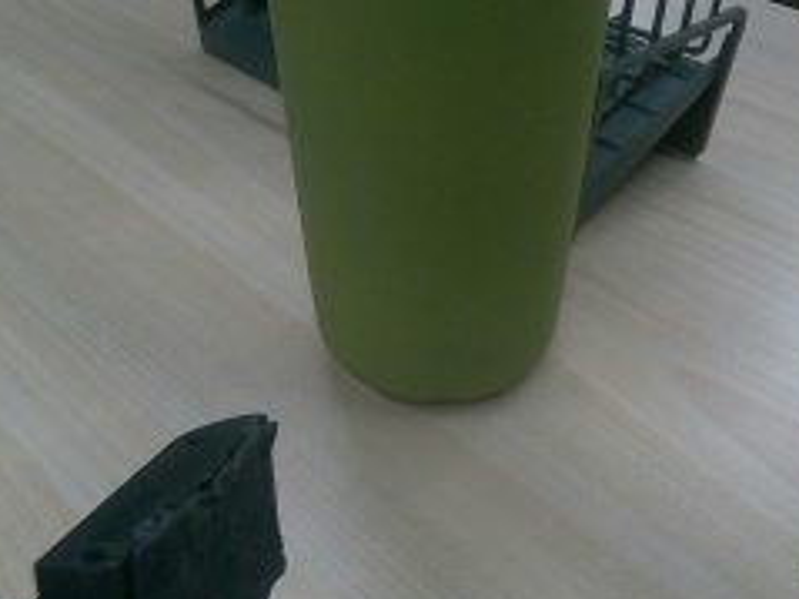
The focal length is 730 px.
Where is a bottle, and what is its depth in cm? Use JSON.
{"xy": [436, 185], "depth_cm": 15.3}
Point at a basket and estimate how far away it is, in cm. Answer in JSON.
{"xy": [653, 81], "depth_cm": 27.5}
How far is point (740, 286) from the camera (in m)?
0.251
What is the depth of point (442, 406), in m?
0.202
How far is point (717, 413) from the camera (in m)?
0.208
